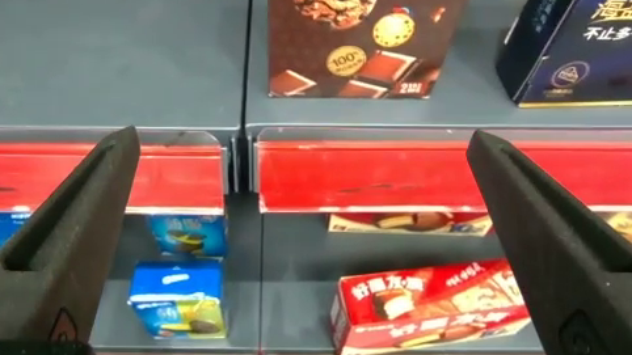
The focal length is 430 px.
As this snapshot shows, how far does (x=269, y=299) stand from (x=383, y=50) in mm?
455

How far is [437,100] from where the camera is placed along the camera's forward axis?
24.6cm

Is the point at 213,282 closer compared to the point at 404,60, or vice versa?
the point at 404,60

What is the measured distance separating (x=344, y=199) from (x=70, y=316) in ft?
0.568

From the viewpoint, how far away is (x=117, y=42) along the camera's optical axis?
0.262 meters

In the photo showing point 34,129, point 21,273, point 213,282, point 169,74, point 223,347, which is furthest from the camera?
point 223,347

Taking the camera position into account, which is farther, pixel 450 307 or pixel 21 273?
pixel 450 307

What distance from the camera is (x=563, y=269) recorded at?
89 mm

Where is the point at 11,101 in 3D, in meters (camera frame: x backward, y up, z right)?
(-0.225, 0.043, -0.173)

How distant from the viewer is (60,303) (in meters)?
0.074

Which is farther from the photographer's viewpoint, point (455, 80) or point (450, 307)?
point (450, 307)

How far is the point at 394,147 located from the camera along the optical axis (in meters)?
0.227

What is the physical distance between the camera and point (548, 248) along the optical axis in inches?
3.68

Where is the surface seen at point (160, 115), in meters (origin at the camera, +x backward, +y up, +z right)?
(-0.226, 0.034, -0.085)

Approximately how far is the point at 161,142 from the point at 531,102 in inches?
7.95

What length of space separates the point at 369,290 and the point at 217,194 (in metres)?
0.309

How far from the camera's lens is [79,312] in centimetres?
8.1

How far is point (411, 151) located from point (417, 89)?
37 mm

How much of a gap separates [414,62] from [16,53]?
0.242 metres

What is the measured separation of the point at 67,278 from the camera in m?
0.076

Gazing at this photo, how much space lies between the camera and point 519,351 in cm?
57.8

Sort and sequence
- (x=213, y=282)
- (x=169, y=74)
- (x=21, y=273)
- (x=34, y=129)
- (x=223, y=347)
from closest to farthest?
(x=21, y=273) → (x=34, y=129) → (x=169, y=74) → (x=213, y=282) → (x=223, y=347)

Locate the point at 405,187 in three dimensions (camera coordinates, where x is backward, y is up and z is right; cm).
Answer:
(-23.8, -0.5, 4.8)
